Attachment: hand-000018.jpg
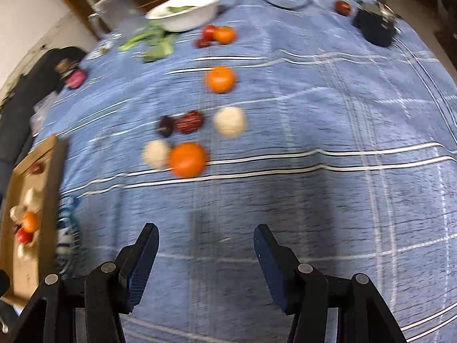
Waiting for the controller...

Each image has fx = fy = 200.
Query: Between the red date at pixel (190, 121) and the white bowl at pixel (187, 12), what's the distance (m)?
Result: About 0.235 metres
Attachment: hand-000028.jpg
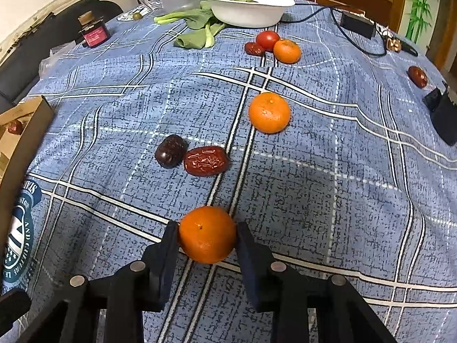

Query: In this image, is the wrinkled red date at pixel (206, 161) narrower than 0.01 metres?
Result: No
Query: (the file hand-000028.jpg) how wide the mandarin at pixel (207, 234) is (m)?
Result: About 0.032 metres
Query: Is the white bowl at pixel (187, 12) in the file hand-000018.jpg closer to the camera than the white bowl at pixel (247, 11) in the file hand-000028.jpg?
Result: No
